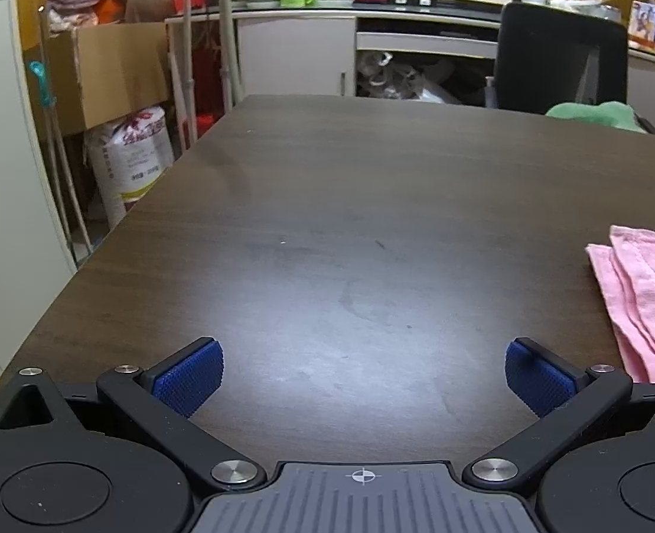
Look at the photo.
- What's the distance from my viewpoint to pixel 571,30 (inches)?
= 43
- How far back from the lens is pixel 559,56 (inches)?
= 45
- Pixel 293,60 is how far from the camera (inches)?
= 57
